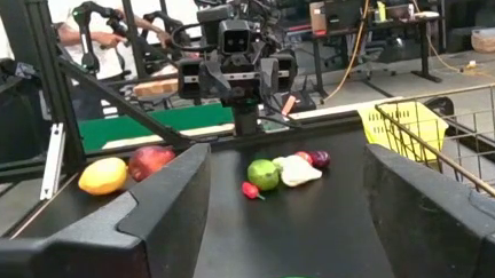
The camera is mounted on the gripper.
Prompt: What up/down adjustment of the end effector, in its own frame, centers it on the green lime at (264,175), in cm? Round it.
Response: down 24

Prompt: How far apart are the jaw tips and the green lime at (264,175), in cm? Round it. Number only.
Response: 44

